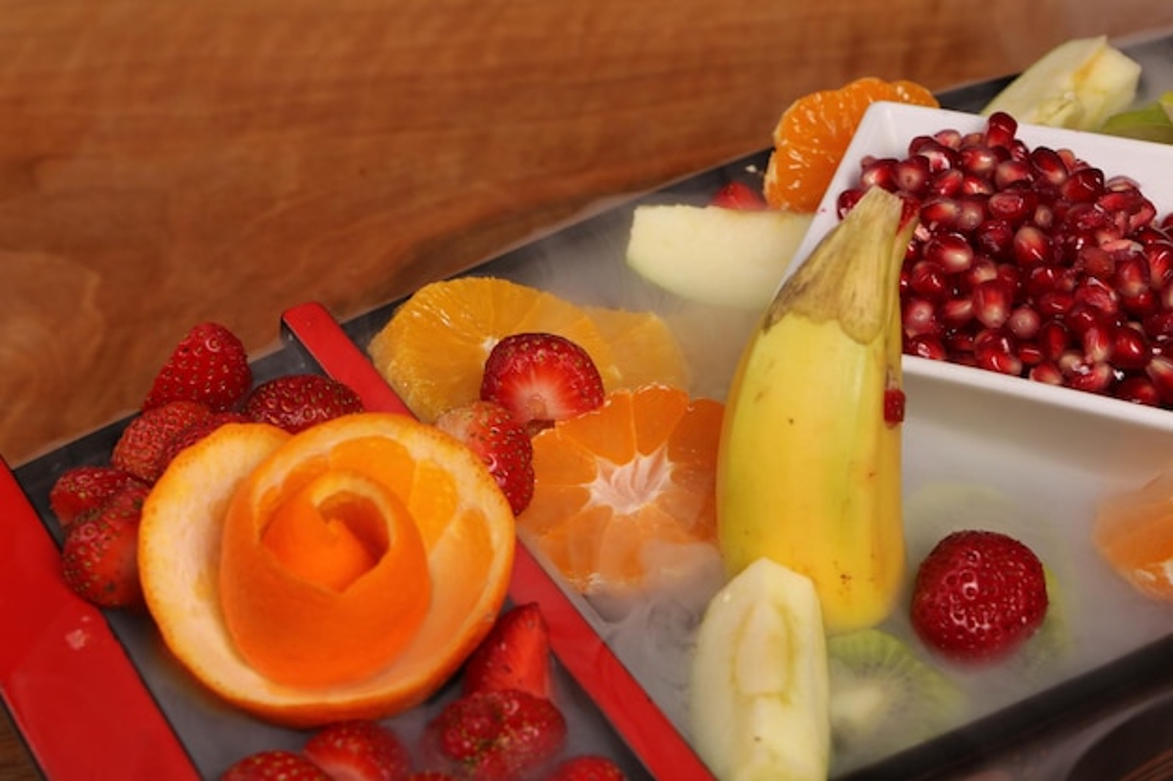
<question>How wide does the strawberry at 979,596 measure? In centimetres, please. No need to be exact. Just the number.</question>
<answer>3</answer>
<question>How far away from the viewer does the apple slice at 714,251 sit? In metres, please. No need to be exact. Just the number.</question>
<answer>0.63</answer>
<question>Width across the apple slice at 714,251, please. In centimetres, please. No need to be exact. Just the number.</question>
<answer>3</answer>
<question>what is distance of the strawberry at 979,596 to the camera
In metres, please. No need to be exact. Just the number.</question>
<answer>0.52</answer>
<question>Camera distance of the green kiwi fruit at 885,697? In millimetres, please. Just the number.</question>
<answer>515</answer>
